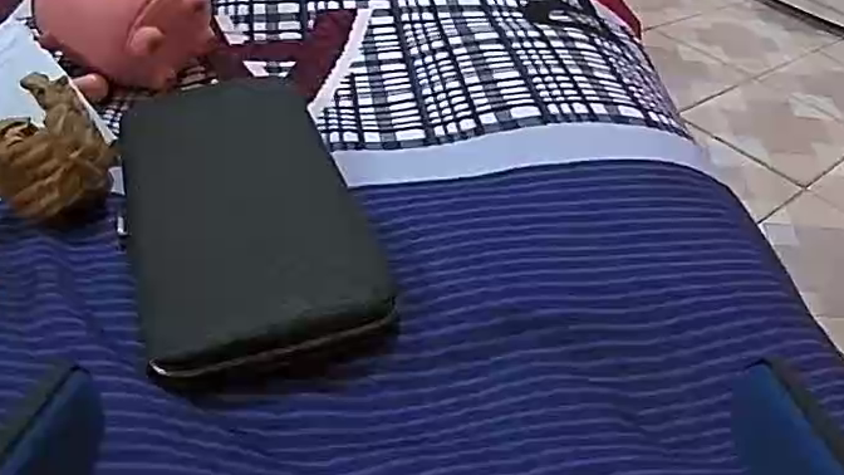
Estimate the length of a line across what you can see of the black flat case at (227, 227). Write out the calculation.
Physical span ≈ 8.2 cm
Edges: (127, 247), (359, 202)
Apparent span = sqrt((359 - 127)^2 + (247 - 202)^2) = 236 px
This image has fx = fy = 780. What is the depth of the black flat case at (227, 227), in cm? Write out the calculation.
Depth = focal length * physical span / apparent span = 780 * 8.2 / 236 = 27.1 cm
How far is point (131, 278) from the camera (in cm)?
25.2
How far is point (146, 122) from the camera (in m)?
0.312
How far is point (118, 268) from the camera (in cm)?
25.6
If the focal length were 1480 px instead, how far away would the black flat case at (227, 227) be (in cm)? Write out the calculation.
Depth = focal length * physical span / apparent span = 1480 * 8.2 / 236 = 51.4 cm
